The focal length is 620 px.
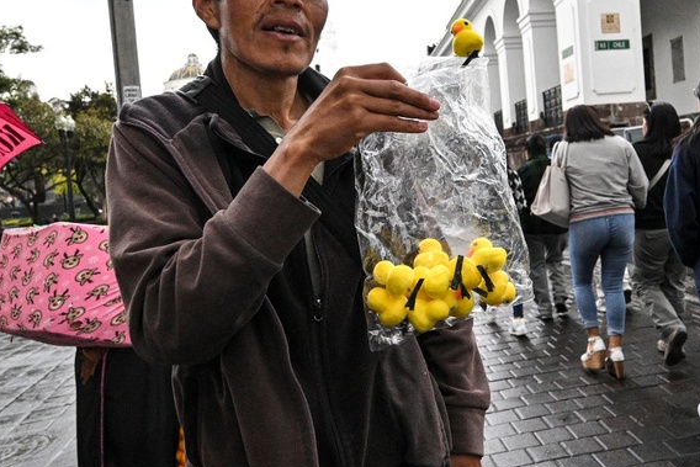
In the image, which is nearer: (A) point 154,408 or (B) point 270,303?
(B) point 270,303

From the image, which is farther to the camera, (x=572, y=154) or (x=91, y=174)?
(x=91, y=174)

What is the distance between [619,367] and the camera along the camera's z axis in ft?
16.2

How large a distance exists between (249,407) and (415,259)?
0.43 meters

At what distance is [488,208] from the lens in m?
1.45

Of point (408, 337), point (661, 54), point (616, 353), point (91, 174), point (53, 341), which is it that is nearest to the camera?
point (408, 337)

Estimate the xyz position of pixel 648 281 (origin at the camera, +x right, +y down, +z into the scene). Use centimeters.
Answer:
(244, 39, 536)

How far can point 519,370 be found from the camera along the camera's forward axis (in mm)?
5431

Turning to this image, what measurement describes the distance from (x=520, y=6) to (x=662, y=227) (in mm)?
15470

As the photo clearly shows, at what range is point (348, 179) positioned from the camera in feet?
4.40

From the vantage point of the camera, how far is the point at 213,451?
125cm

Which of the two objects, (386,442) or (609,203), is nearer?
(386,442)

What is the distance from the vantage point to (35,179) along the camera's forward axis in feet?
99.3

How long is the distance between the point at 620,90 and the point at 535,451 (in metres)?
12.8

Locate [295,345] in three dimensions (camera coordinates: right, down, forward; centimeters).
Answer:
(-11, 22, 124)

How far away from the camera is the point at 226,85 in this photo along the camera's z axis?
137cm

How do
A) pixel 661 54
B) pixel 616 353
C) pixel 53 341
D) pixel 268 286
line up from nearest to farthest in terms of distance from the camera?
pixel 268 286
pixel 53 341
pixel 616 353
pixel 661 54

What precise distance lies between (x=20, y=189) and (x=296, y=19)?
3299 cm

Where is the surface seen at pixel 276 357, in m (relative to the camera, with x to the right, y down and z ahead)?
(-0.14, 0.24, 1.18)

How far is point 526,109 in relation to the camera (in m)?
20.9

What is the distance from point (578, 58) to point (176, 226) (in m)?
15.3

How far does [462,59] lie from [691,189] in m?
2.39

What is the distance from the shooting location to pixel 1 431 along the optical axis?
4.93 m
